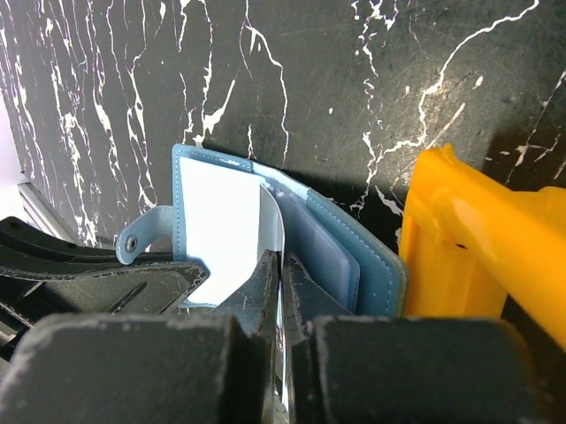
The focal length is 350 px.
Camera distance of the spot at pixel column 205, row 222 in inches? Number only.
7.5

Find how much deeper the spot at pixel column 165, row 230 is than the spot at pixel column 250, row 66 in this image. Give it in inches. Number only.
2.4

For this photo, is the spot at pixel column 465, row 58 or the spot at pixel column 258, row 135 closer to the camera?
spot at pixel column 465, row 58

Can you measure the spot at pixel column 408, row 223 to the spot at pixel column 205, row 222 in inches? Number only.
5.0

